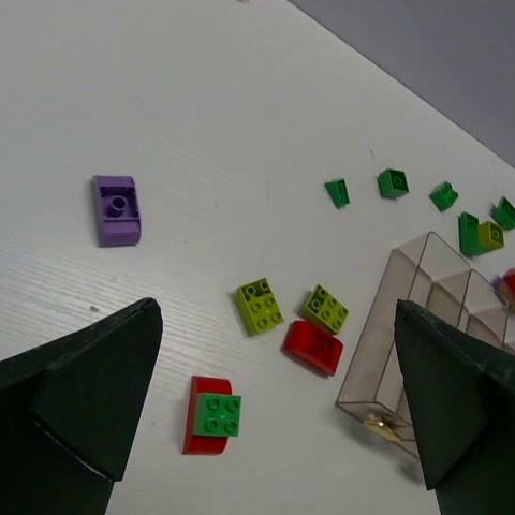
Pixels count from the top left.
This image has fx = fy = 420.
Relative to where the green brick @ (217, 415) is in the frame, is the purple lego @ (119, 225) up or down? Up.
In this photo, which way must the small dark green lego @ (393, 187) travel vertically to reach the green brick @ (217, 415): up or down? Down.
Which way does the purple lego @ (119, 225) need to move, left or right, to be horizontally centred in the photo? Right.
